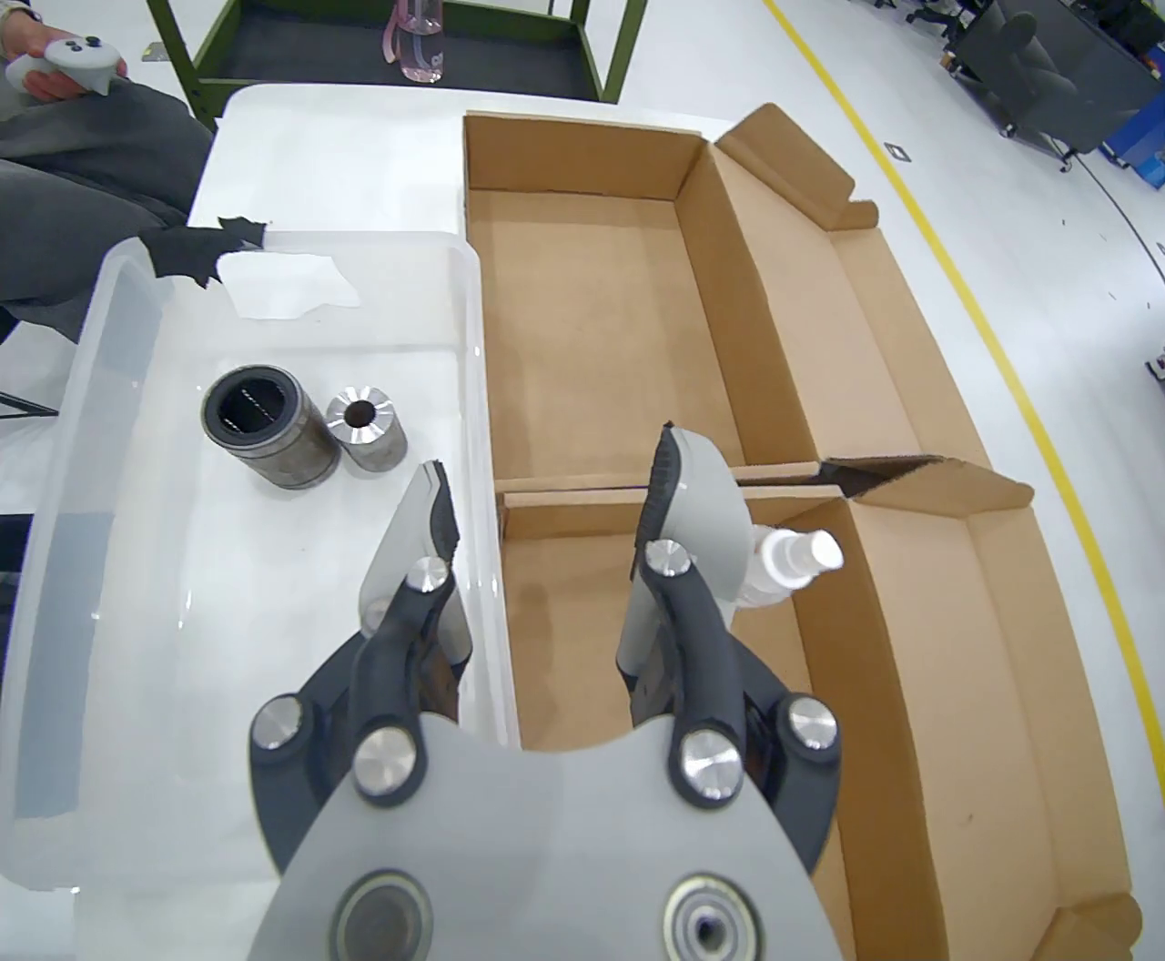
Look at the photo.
<question>What's the physical length of the smaller silver metal sleeve near (x=365, y=430) in inches? No need to be exact. Leave out the unit.</question>
<answer>2</answer>
<question>Tell me how far it is between the dark cylindrical bearing near (x=262, y=438) and the smaller silver metal sleeve near (x=365, y=430). In inches, please. No need to be exact. Leave out the unit.</question>
<answer>2</answer>
<question>is the smaller silver metal sleeve near (x=365, y=430) thinner than 2.9 inches across
Yes or no?</question>
<answer>Yes.</answer>
<question>Is the dark cylindrical bearing near (x=262, y=438) more than 5.1 inches in width? Yes or no?</question>
<answer>No.</answer>
<question>How far off is the smaller silver metal sleeve near (x=365, y=430) from whoever took this picture in inches? No need to be exact. Leave out the unit.</question>
<answer>10</answer>
<question>Need depth of the dark cylindrical bearing near (x=262, y=438) from the camera. In inches, please. No need to be exact. Leave out the unit.</question>
<answer>9</answer>
